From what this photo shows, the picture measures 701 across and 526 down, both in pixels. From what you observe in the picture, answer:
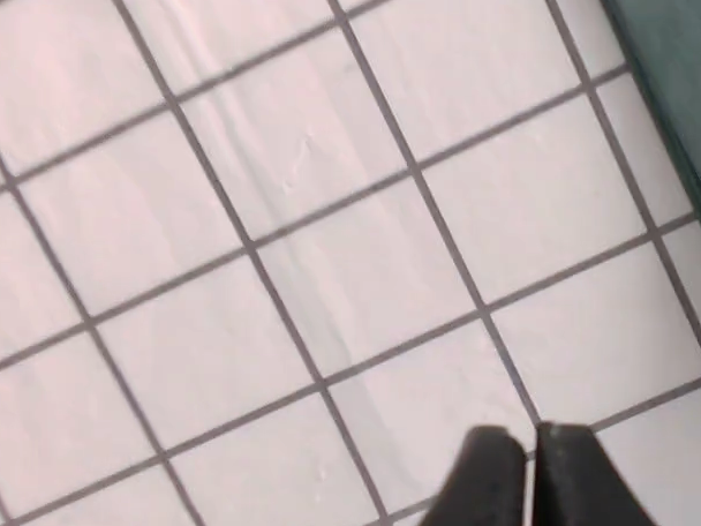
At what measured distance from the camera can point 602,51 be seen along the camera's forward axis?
0.236 m

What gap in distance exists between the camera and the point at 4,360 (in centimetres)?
28.6

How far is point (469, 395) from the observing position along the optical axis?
0.262 meters

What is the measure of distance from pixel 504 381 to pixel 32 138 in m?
0.131

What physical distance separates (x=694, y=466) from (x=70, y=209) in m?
0.169

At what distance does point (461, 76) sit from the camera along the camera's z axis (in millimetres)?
244

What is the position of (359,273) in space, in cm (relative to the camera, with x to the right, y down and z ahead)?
(0.2, 0.3, 26.1)

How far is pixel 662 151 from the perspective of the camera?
0.238 metres

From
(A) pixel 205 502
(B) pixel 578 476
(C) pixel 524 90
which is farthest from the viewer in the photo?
(A) pixel 205 502

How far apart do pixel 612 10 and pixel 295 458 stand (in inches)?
5.44

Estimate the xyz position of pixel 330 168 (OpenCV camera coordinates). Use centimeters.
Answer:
(-0.5, -2.3, 25.6)

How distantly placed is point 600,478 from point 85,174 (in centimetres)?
19.8

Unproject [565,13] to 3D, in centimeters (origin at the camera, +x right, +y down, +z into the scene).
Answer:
(4.9, -5.8, 23.5)

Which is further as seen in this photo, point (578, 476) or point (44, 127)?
point (44, 127)

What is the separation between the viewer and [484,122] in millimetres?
245

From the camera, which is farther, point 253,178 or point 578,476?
point 253,178

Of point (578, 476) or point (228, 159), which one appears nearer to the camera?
point (578, 476)

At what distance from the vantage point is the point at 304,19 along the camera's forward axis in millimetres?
248

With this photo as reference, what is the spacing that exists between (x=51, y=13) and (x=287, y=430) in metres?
0.117

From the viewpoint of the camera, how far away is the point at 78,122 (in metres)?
0.267

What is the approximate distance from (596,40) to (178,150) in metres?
0.105

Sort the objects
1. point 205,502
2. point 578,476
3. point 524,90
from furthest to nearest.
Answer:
point 205,502
point 524,90
point 578,476

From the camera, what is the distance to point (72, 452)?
0.288 m
